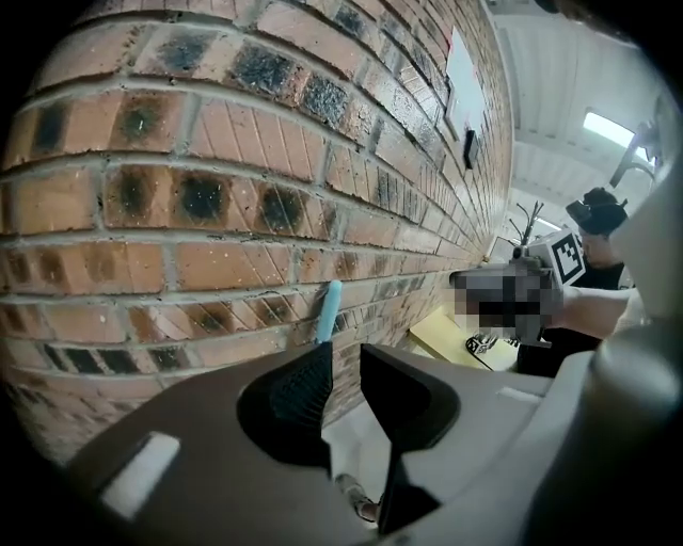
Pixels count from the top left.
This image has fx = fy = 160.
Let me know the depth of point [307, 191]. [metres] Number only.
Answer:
0.15
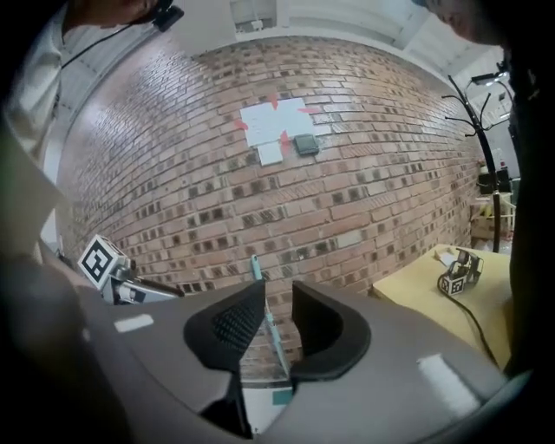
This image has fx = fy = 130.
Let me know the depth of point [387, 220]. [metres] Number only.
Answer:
0.51
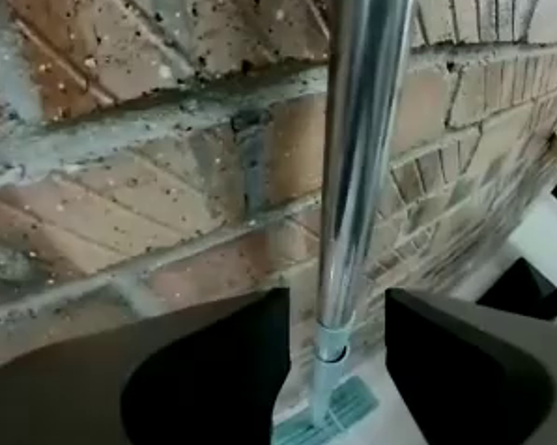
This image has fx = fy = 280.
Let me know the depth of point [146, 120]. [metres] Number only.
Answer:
0.08
